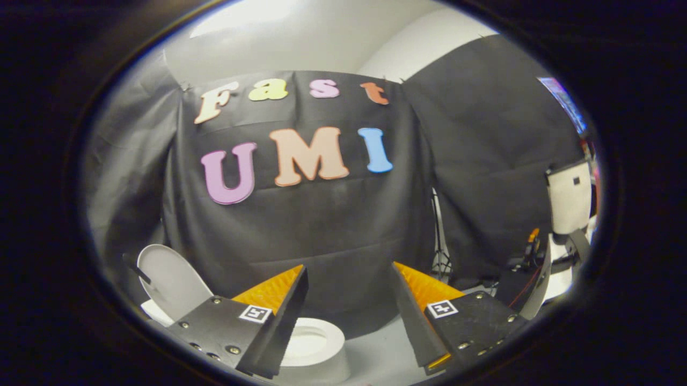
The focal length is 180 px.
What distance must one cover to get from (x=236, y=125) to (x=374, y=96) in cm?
99.1

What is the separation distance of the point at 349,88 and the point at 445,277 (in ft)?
5.556

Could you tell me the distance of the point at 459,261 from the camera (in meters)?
0.880

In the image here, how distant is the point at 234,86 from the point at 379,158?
1162mm

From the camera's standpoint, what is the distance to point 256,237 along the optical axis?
27.65 inches

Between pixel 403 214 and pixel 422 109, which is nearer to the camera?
pixel 403 214

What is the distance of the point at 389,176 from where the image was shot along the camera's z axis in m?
0.958

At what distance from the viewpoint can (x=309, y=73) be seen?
96.3cm

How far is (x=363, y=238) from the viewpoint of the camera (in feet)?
2.731

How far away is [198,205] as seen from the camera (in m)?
0.639

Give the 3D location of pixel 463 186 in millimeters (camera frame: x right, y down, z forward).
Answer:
(690, -95, 892)

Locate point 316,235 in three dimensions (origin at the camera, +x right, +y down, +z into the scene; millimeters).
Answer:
(-143, 186, 779)

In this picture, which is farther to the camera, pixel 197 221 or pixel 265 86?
pixel 265 86

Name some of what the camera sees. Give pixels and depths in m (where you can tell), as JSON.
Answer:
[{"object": "black cloth wall", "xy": [333, 225], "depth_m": 0.810}, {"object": "white toilet seat", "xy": [316, 340]}, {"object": "toilet lid", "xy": [172, 279]}]

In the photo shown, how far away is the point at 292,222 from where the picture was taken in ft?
2.493

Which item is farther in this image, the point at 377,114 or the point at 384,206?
the point at 377,114

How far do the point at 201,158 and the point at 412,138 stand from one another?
50.60 inches

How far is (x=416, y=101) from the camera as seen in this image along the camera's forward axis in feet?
3.921
